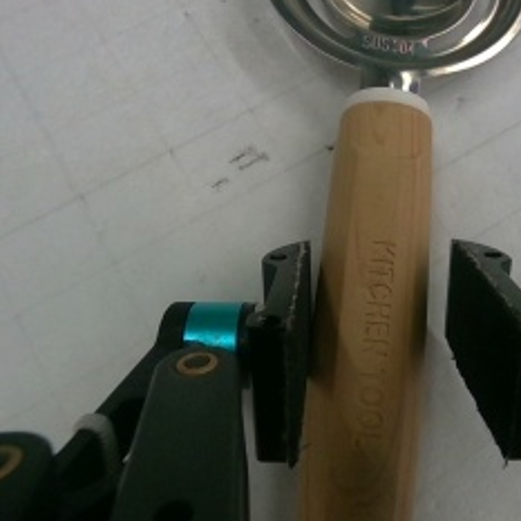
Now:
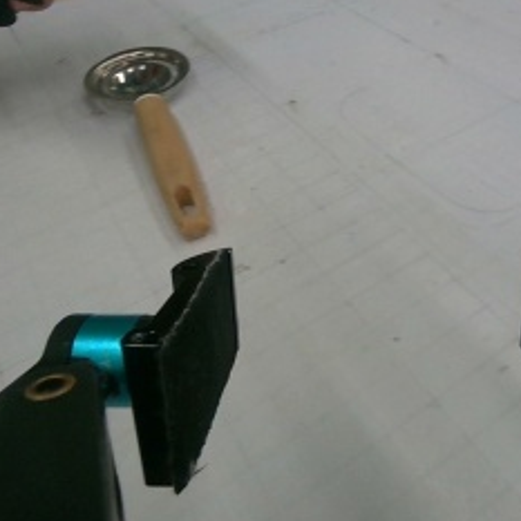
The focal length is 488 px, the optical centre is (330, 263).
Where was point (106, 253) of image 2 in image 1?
out of view
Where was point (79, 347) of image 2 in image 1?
on the gripper
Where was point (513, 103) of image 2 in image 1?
out of view
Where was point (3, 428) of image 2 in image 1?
on the gripper
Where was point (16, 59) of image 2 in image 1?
out of view
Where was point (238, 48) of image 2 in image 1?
out of view
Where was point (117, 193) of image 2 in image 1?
out of view
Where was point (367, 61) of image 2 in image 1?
out of view
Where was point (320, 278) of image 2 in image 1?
hidden
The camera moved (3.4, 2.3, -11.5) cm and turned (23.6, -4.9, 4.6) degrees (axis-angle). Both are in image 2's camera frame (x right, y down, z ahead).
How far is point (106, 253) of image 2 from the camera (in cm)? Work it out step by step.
Same point in image 1: out of view, so can't triangulate
Estimated depth ≈ 25.1 cm
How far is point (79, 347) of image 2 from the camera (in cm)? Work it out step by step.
Same point in image 1: it moves with the camera, so can't triangulate
Estimated depth ≈ 7.3 cm
